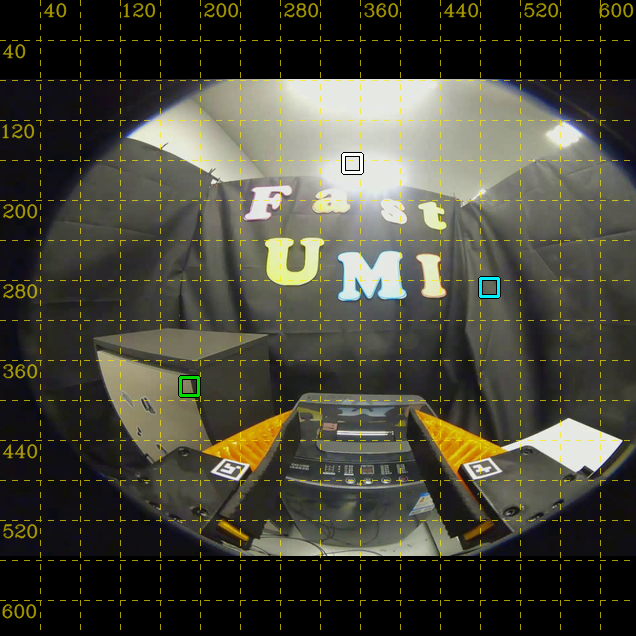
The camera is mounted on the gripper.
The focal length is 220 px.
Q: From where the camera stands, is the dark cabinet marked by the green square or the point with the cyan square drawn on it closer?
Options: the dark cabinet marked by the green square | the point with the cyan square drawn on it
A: the dark cabinet marked by the green square
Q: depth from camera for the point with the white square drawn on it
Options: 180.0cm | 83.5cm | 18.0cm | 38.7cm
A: 180.0cm
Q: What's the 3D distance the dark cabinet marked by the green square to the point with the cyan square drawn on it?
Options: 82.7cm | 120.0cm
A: 120.0cm
